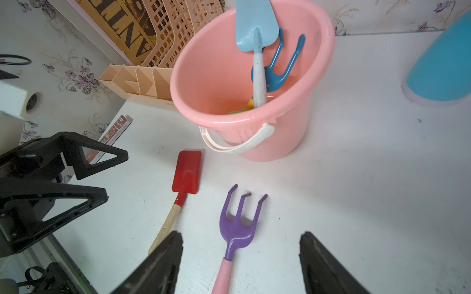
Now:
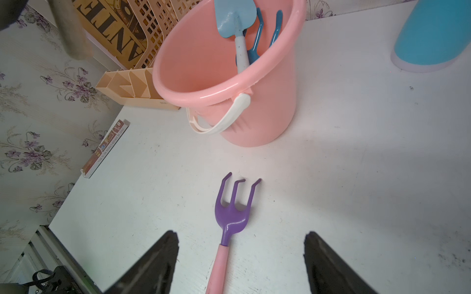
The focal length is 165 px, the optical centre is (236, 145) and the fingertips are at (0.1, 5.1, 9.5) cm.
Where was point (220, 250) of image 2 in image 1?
[224, 264]
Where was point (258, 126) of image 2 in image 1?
[270, 144]
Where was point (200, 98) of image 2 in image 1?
[223, 122]
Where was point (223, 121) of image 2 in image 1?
[243, 146]
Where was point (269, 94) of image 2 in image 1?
[288, 120]
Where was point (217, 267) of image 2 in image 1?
[220, 280]
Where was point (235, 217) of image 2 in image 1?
[240, 232]
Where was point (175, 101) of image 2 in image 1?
[195, 120]
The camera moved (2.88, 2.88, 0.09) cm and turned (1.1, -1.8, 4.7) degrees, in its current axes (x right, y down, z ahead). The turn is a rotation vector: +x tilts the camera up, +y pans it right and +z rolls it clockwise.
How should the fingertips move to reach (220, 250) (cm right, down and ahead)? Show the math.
Match in image 1: (224, 264)
Lens distortion: small
Without the rotation = (224, 264) rotated by (-1.1, 1.8, -4.7) degrees = (239, 269)
Disparity in x = 239 - 220 = 19 px
Pixels from centre = 239 - 236 = 3 px
Depth = (focal length * move right - pixels from centre * move ahead) / disparity = (165 * 2.88 - 3 * 0.09) / 19 = (475.2 - 0.27) / 19 = 474.93 / 19 = 25.0 cm
Right of the camera ≈ -2.5 cm
Down from the camera ≈ 14.8 cm
From the fingertips = (right, down, depth) - fingertips = (-2.5, 14.8, 25.0) - (0.1, 5.1, 9.5) = (-2.6, 9.7, 15.5) cm
Would the fingertips close on that exact spot? no
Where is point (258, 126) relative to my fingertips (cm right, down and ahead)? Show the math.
Match in image 1: (270, 144)
Lens distortion: small
Without the rotation = (270, 144) rotated by (-1.1, 1.8, -4.7) degrees = (275, 144)
Disparity in y = 144 - 126 = 18 px
Pixels from centre = 144 - 145 = -1 px
Depth = (focal length * move down - pixels from centre * move ahead) / disparity = (165 * 2.88 - (-1) * 0.09) / 18 = (475.2 - (-0.09)) / 18 = 475.29 / 18 = 26.4 cm
Right of the camera = (x - centre x) * depth / focal length = (258 - 236) * 26.4 / 165 = 3.5 cm
Down from the camera = (y - centre y) * depth / focal length = (126 - 145) * 26.4 / 165 = -3.0 cm
From the fingertips = (right, down, depth) - fingertips = (3.5, -3.0, 26.4) - (0.1, 5.1, 9.5) = (3.4, -8.1, 16.9) cm
Would the fingertips close on that exact spot? no
